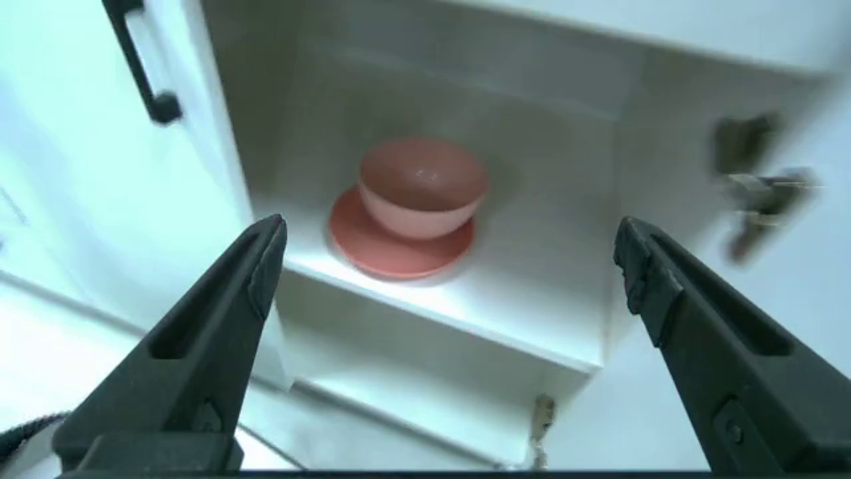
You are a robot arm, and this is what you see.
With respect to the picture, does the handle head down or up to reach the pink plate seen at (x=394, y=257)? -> down
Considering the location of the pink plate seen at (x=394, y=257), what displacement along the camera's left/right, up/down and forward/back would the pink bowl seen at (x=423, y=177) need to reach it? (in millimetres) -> 31 to the left, 91 down and 53 back
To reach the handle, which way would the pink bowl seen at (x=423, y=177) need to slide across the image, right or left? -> left
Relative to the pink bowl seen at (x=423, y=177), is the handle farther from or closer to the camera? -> closer
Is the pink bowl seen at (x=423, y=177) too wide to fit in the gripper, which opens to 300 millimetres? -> no
